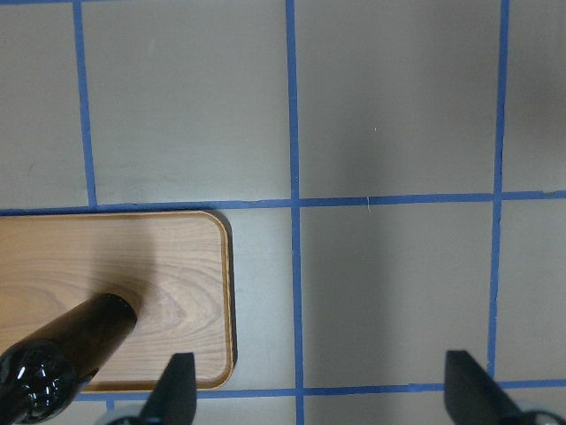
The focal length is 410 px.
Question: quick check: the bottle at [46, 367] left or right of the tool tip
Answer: Should be left.

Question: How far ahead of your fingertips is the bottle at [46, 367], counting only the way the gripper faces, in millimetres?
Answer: Approx. 173 mm.

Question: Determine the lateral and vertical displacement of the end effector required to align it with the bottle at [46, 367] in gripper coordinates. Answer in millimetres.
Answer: It's 213 mm left and 90 mm down in the gripper's frame.

